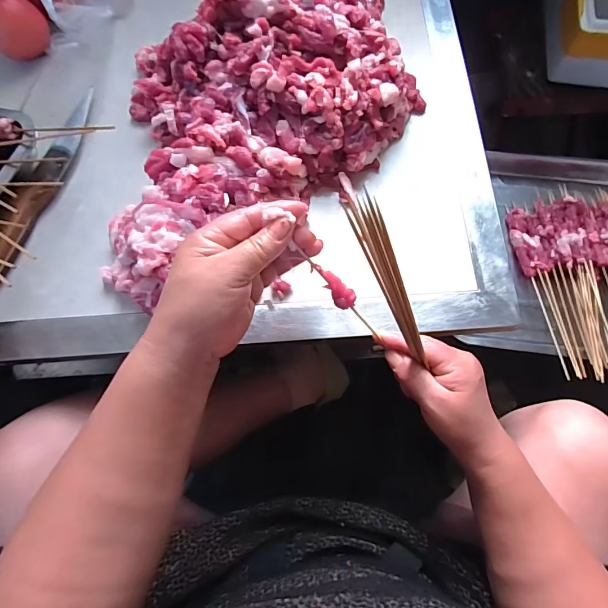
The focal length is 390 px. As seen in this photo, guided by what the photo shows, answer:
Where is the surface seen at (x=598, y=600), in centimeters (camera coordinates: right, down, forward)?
(23.3, 23.2, 29.7)

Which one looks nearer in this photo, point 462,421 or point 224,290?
point 224,290

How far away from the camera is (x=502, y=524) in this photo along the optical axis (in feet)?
1.039

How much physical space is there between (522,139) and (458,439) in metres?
0.792

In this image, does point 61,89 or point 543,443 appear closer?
point 543,443

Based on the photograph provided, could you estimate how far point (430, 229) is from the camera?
40.5 cm

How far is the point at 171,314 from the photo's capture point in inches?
10.45

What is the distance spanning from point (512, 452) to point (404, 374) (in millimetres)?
112

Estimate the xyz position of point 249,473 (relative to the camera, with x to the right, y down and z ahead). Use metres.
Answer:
(-0.097, 0.318, 0.773)

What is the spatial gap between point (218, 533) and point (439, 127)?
50.6cm

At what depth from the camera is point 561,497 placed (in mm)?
357

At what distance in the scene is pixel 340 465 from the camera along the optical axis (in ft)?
2.595

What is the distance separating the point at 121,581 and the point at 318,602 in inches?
5.08

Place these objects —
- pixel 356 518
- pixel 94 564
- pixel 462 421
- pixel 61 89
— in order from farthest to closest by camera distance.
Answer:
1. pixel 61 89
2. pixel 356 518
3. pixel 462 421
4. pixel 94 564

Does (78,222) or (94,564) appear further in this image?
(78,222)

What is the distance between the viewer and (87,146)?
447 millimetres

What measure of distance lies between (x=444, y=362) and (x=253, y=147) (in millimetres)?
271

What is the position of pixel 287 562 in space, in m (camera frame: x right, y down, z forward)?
(-0.013, 0.250, 0.398)

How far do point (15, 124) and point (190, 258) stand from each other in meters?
0.298

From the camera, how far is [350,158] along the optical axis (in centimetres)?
39.4

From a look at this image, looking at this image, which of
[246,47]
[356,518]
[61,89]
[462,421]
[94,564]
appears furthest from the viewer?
[61,89]

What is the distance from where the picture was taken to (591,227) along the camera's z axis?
0.546 meters

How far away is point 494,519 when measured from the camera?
321 mm
